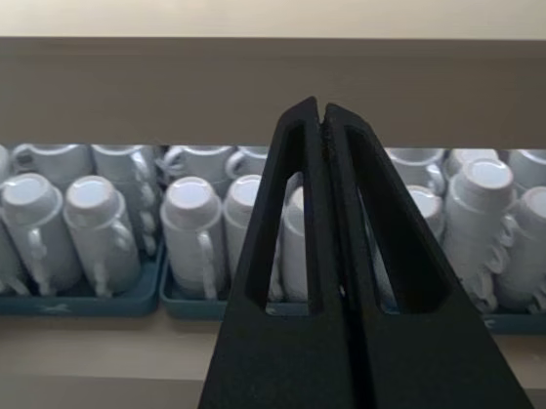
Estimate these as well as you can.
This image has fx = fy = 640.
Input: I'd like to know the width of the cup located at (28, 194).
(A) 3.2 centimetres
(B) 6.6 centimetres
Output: B
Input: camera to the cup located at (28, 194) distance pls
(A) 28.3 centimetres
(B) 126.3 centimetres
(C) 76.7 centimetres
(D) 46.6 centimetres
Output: C
